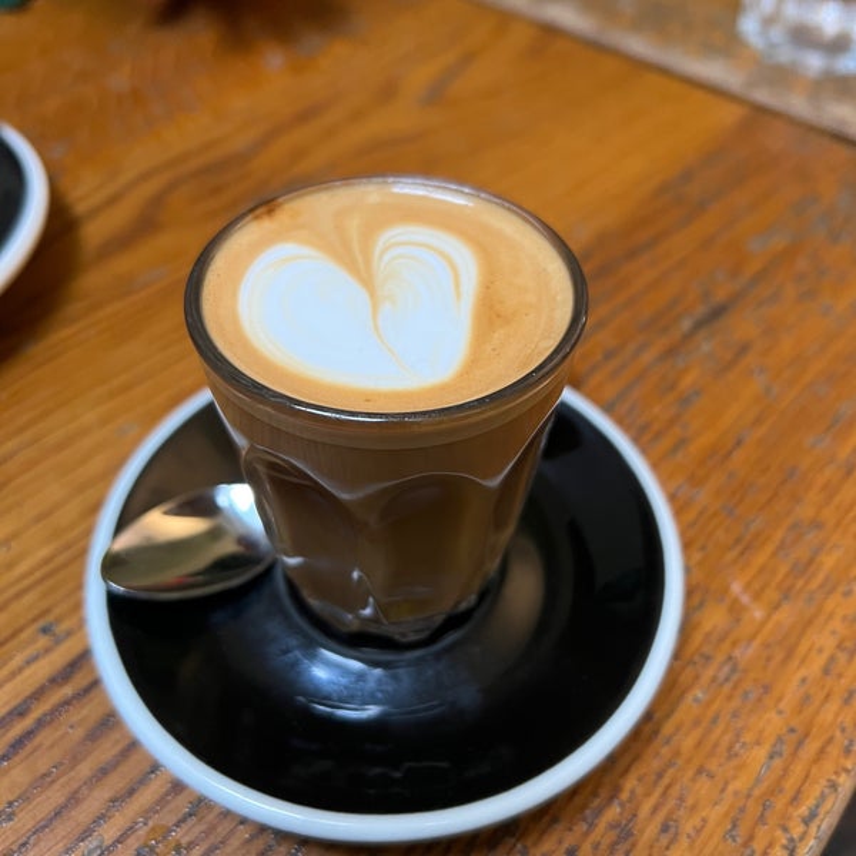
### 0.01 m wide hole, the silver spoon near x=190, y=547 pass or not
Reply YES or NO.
NO.

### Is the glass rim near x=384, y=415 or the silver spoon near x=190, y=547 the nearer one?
The glass rim is closer.

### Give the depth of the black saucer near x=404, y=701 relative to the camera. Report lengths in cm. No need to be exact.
29 cm, roughly.

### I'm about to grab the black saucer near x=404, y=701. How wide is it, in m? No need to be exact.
Close to 0.12 m.

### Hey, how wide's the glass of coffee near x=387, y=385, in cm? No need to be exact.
I'd put it at 8 cm.

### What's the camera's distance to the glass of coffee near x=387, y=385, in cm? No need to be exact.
Roughly 27 cm from the viewpoint.

